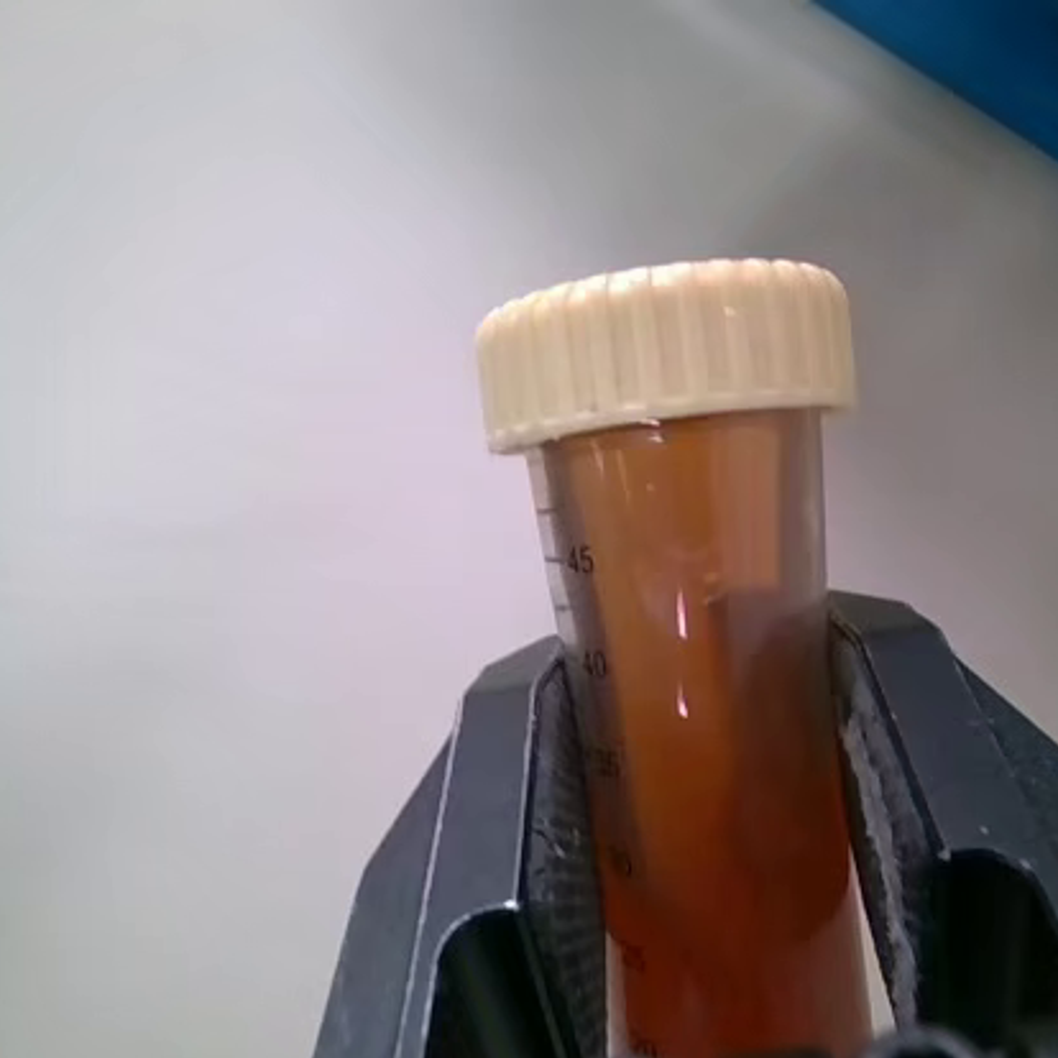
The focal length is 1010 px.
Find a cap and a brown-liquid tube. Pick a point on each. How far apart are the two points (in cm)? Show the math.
Cap: pixel (663, 343), depth ≈ 7.7 cm
Brown-liquid tube: pixel (686, 525), depth ≈ 7.9 cm
Difference across the image ≈ 1.4 cm
Depth difference = 7.9 − 7.7 = 0.2 cm
Distance = √(difference across the image² + depth difference²) = √(1.4² + 0.2²) = 1.4 cm
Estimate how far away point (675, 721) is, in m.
0.081
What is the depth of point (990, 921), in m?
0.063
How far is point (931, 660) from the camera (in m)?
0.079
